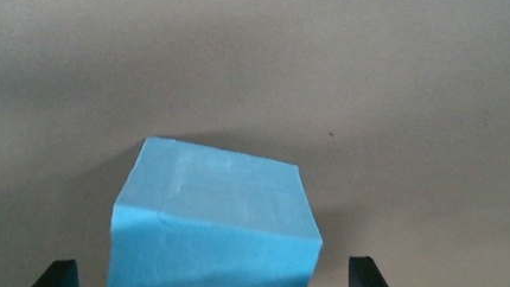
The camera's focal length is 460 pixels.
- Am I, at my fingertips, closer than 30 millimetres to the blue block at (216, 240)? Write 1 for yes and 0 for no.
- 0
